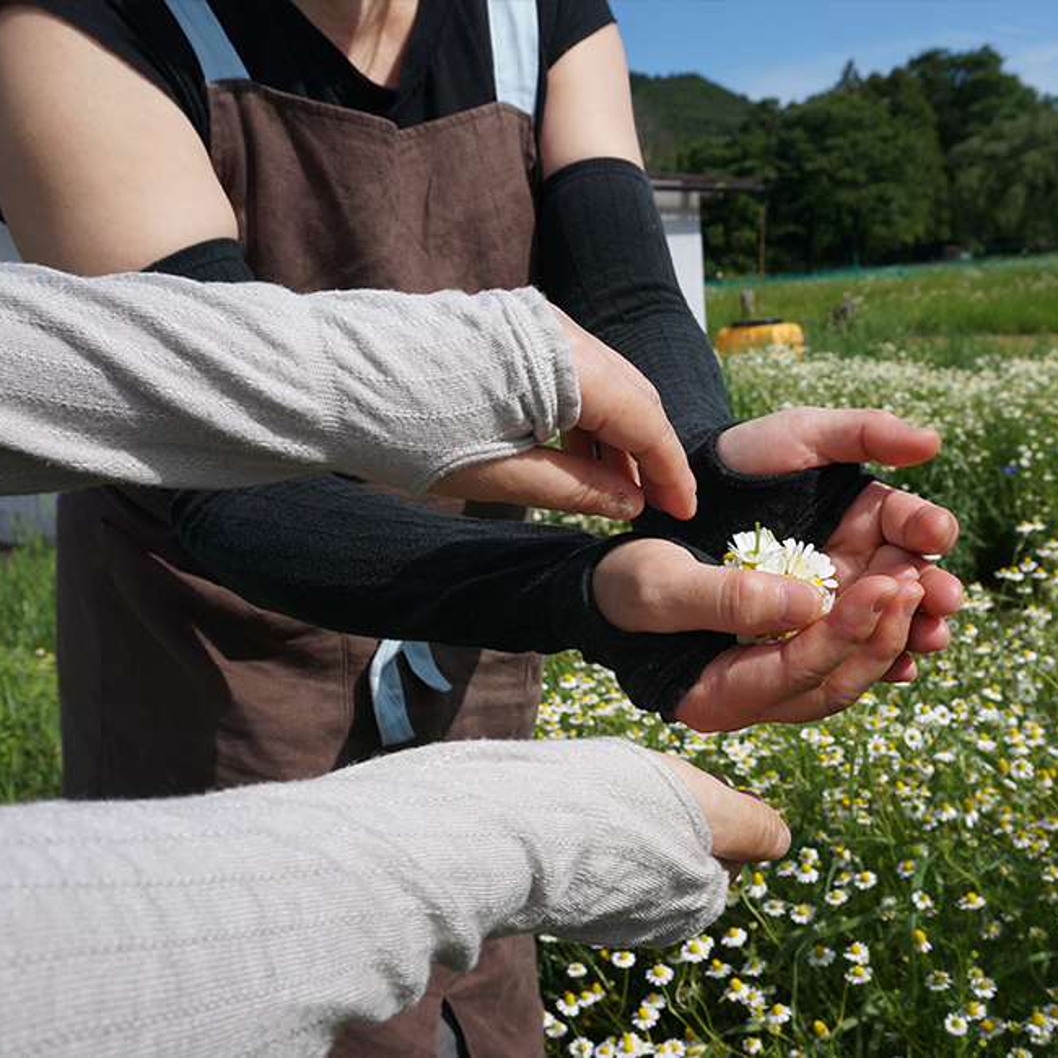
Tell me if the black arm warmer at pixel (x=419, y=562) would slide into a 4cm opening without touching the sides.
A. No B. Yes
A
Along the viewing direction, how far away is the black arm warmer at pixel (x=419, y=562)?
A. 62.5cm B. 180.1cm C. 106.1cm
A
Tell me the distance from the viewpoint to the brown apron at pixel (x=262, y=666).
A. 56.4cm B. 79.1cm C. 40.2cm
B
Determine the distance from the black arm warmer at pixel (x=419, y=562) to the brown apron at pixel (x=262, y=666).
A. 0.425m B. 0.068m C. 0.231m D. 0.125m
C
